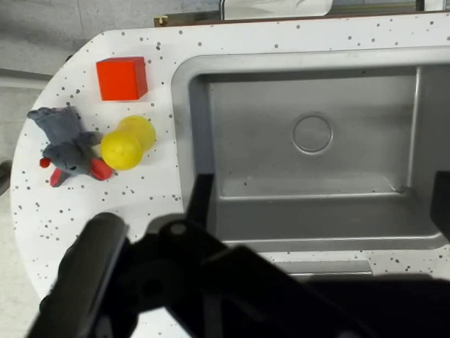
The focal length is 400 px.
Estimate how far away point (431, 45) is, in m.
0.319
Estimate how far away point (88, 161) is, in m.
0.340
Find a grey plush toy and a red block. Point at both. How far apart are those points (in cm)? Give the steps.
Grey plush toy: at (66, 147), depth ≈ 32.4 cm
Red block: at (122, 78), depth ≈ 30.5 cm
Difference across the image ≈ 7.3 cm
Depth difference = 32.4 - 30.5 = 1.9 cm
Straight-line distance = √(difference across the image² + depth difference²) = √(7.3² + 1.9²) = 7.5 cm
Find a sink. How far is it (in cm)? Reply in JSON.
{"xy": [313, 243], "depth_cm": 37.6}
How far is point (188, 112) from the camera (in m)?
0.340
